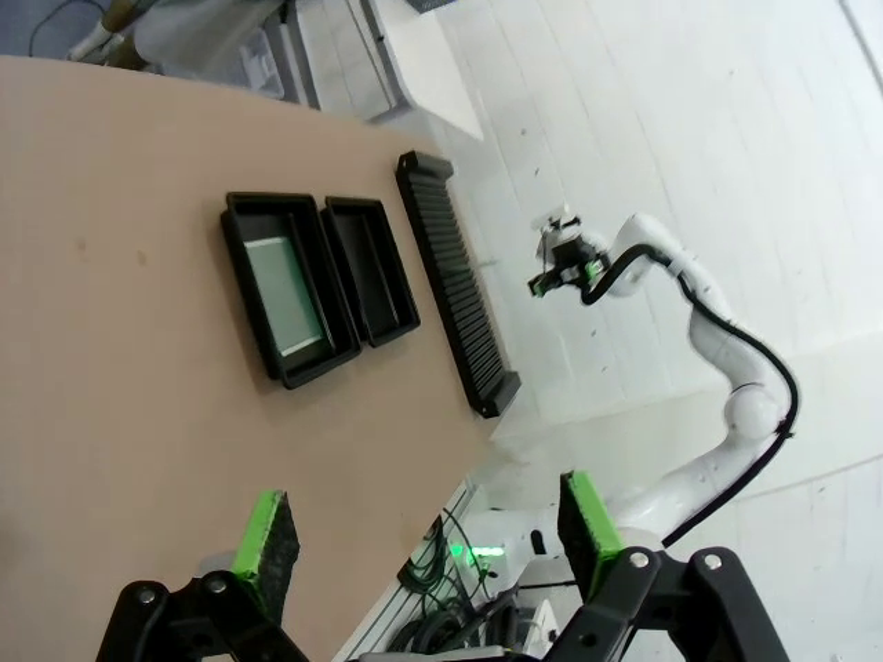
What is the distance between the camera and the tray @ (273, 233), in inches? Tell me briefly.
From the viewpoint of this photo, the tray @ (273, 233) is 19.5in away.
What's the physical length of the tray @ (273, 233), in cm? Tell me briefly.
Tip to tip, the tray @ (273, 233) measures about 18.7cm.
